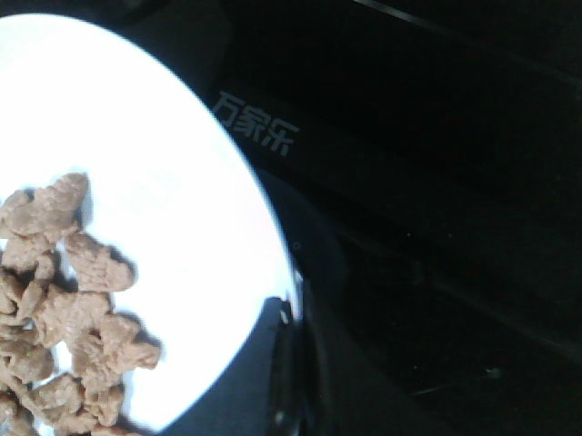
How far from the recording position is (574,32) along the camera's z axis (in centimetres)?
18.8

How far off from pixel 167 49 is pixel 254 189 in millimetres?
138

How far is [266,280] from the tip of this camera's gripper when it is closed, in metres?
0.018

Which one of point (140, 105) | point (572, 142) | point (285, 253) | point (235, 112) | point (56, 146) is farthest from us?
point (235, 112)

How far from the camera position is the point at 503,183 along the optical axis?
184 millimetres

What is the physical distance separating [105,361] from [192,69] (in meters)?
0.137

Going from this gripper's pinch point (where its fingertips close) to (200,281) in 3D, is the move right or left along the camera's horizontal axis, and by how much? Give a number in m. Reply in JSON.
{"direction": "left", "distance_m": 0.030}

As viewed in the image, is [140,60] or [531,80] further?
[531,80]

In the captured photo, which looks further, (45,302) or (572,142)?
(572,142)

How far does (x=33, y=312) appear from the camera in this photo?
0.500 feet

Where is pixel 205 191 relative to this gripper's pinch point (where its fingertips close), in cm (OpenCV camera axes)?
(-2.7, -3.7, 1.5)

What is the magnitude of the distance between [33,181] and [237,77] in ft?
0.328

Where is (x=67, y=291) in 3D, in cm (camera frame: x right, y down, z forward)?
(-7.6, 2.9, 15.6)

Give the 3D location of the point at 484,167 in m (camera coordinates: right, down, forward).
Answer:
(0.081, -0.017, 0.186)

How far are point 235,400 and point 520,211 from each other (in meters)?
0.153

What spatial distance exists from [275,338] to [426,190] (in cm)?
12.1

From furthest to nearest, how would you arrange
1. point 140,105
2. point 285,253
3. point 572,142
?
point 572,142 → point 140,105 → point 285,253

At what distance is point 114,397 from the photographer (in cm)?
14.9

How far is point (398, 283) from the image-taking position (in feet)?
0.609

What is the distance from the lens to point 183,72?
218mm

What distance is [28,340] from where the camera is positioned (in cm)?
15.4

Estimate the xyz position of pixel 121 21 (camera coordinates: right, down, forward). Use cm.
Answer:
(-8.5, -9.5, 23.1)

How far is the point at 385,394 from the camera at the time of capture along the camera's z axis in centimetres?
7.0

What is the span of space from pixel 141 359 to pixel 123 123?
2.96 inches

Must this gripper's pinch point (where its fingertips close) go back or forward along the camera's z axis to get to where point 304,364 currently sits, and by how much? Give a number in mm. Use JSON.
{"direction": "back", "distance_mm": 24}

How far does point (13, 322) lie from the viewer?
15.4 centimetres

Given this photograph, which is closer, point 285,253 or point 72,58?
point 285,253
